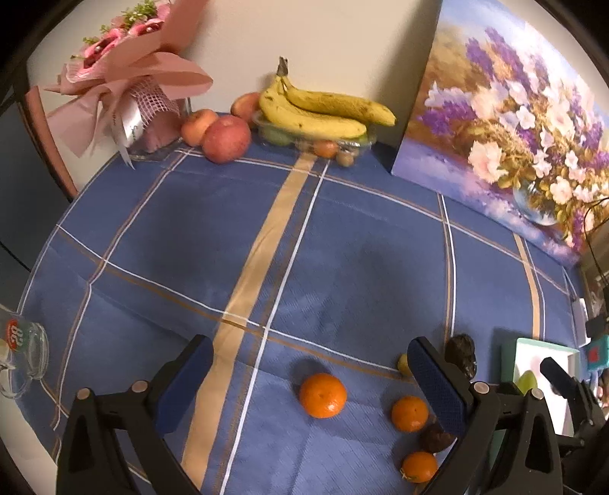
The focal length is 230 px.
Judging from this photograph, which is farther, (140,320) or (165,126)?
(165,126)

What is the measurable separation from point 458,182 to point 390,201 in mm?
147

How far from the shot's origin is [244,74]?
0.31 meters

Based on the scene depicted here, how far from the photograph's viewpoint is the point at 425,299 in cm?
24.6

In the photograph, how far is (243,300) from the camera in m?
0.22

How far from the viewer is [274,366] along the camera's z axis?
19.8 cm

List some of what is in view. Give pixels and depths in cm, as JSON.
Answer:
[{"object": "blue tablecloth", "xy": [343, 248], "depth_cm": 26.5}, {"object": "orange", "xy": [322, 395], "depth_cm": 16.6}]

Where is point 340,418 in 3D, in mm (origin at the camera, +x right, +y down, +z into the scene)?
(30, 138, 181)

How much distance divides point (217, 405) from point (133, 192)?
33.2 cm

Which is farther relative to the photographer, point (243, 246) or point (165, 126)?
point (165, 126)

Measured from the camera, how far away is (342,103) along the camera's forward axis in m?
0.29

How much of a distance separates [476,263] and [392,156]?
0.790 ft

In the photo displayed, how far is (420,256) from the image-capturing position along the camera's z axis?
0.892 ft

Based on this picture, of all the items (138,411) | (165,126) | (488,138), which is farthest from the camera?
(165,126)

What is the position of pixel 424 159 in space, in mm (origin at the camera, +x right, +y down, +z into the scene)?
(186, -173, 312)

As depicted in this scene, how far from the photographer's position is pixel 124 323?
0.635 ft

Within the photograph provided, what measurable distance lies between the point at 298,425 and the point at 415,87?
504 millimetres

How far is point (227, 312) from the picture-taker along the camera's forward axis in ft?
0.71
